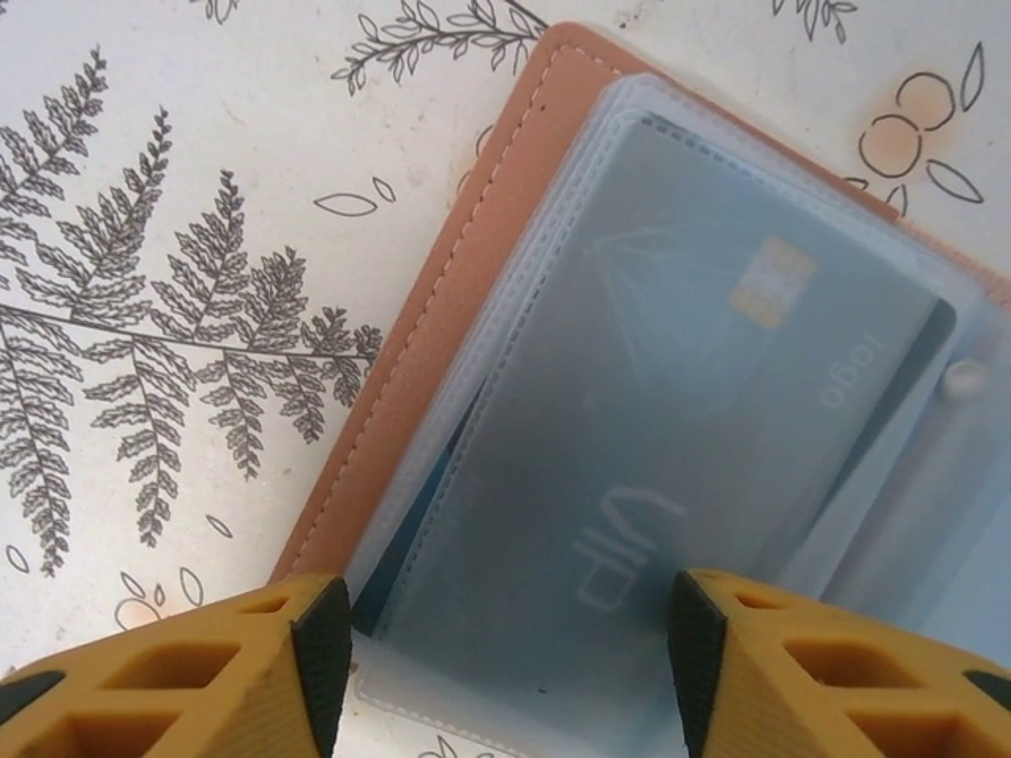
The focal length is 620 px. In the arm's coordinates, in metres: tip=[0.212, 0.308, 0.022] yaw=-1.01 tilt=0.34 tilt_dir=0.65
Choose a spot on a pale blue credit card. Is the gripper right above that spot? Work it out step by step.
Pale blue credit card: at (695, 395)
Where the gripper would land: (511, 590)
Offset right in the image ≈ 0.028 m
Offset up in the image ≈ 0.031 m
Image right, in the arm's axes = (cos(yaw), sin(yaw)) = (cos(-1.01), sin(-1.01)) = (0.532, -0.847)
Image up, in the arm's axes = (-sin(yaw), cos(yaw)) = (0.847, 0.532)
Move = offset right × image right + offset up × image up = 0.028 × (0.532, -0.847) + 0.031 × (0.847, 0.532) = (0.041, -0.007) m
New position = tip + move = (0.212, 0.308) + (0.041, -0.007) = (0.253, 0.301) m
Length of the move = √(0.041² + (-0.007)²) = 0.042 m
Lined up (within 0.02 m)? 0.042 ≥ 0.02, so no
